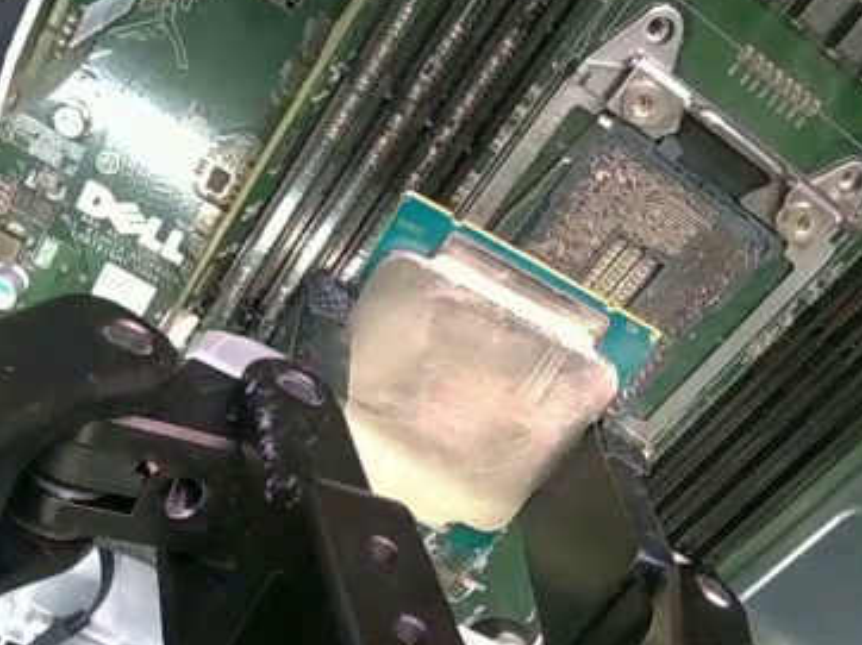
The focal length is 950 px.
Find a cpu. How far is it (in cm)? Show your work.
Position in the image: (482, 377)
Opposite edges: (350, 314), (567, 442)
Size in the image = sqrt((567 - 350)^2 + (442 - 314)^2) = 252 px
True size ≈ 4.0 cm
Depth = focal length * true size / size in the image = 950 * 4.0 / 252 = 15.1 cm
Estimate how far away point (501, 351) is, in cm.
14.1
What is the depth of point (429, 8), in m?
0.186
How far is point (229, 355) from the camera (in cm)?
12.4
